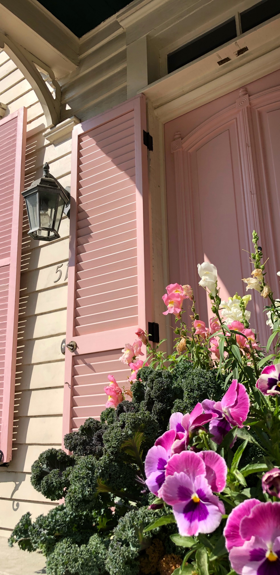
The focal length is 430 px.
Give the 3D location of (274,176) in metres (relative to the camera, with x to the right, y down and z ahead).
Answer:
(0.73, -0.60, 2.30)

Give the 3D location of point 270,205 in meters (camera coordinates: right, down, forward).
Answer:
(0.70, -0.44, 2.29)

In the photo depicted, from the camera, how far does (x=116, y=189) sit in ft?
8.75

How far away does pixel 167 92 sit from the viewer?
2.72 m

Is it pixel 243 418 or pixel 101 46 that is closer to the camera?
pixel 243 418

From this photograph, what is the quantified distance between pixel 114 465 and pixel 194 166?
83.0 inches

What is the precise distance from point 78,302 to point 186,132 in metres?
1.30

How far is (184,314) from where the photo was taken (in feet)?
7.89

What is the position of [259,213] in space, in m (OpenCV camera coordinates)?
(0.64, -0.40, 2.28)

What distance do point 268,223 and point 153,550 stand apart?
177 cm

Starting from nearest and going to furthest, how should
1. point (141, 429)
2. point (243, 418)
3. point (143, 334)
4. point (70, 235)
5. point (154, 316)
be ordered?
point (243, 418)
point (141, 429)
point (143, 334)
point (154, 316)
point (70, 235)

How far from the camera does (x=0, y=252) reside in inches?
127

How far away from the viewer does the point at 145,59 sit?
2.80 m

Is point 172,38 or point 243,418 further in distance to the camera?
point 172,38

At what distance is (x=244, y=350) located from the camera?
1.10 m

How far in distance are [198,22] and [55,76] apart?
128 centimetres

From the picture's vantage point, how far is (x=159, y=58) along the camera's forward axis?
2.95 metres

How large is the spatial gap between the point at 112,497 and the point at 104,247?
1761 millimetres

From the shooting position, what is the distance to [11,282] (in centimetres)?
299

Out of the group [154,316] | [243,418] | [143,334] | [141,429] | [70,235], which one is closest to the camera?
[243,418]

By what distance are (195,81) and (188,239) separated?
3.23ft

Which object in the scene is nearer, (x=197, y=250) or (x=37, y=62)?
(x=197, y=250)

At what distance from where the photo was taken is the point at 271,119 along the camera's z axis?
239cm
